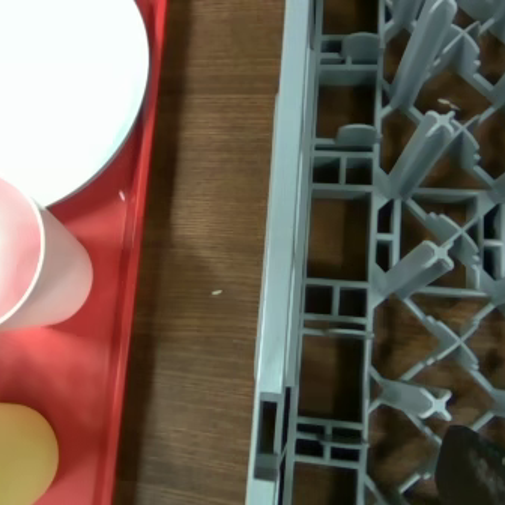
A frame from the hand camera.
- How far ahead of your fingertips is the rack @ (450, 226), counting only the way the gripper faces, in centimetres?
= 15.2
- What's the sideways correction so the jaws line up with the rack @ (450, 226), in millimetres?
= right: 118
